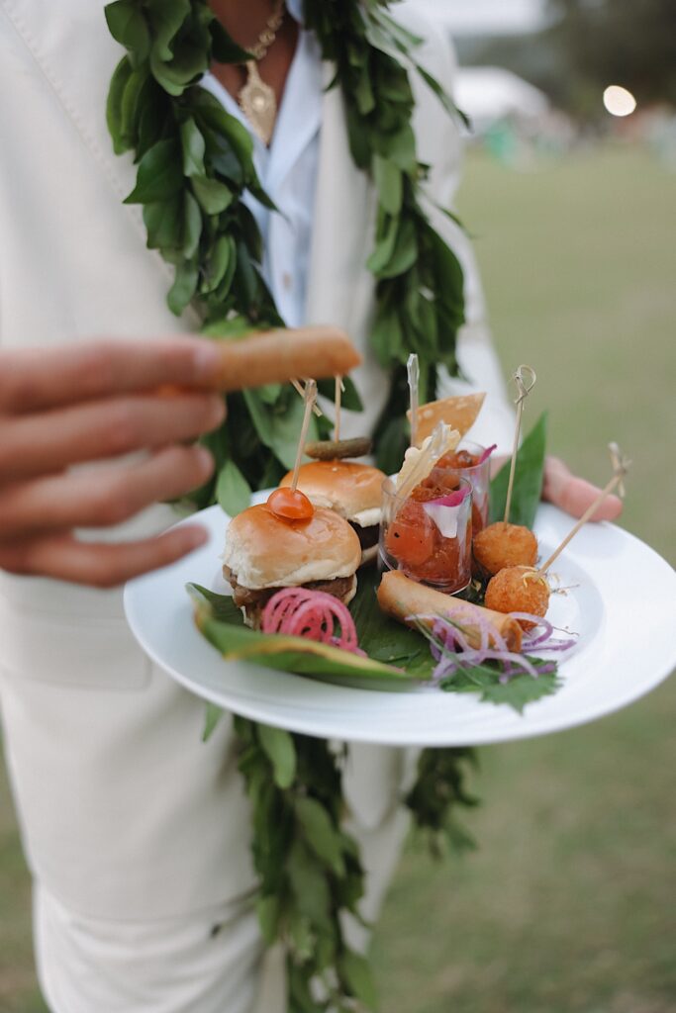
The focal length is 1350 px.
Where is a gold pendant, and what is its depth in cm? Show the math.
Pixel: (258, 103)
Endpoints: (248, 60), (267, 143)
Apparent span = √((267 − 248)² + (143 − 60)²) = 85 px
Physical span ≈ 4.7 cm
Depth = focal length × physical span / apparent span = 1350 × 4.7 / 85 = 74.6 cm
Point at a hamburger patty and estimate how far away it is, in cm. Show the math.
Pixel: (267, 593)
Endpoints: (233, 592), (351, 586)
Apparent span = √((351 − 233)² + (592 − 586)²) = 118 px
Physical span ≈ 5.3 cm
Depth = focal length × physical span / apparent span = 1350 × 5.3 / 118 = 60.6 cm
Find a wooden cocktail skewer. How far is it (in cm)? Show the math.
Pixel: (520, 402)
Endpoints: (506, 522), (526, 367)
Apparent span = √((526 − 506)² + (522 − 367)²) = 156 px
Physical span ≈ 7.2 cm
Depth = focal length × physical span / apparent span = 1350 × 7.2 / 156 = 62.3 cm
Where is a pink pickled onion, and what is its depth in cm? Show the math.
Pixel: (310, 617)
Endpoints: (265, 604), (355, 631)
Apparent span = √((355 − 265)² + (631 − 604)²) = 94 px
Physical span ≈ 4.0 cm
Depth = focal length × physical span / apparent span = 1350 × 4.0 / 94 = 57.4 cm
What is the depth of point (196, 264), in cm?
67.4
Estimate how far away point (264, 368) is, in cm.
47.4
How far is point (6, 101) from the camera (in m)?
0.65
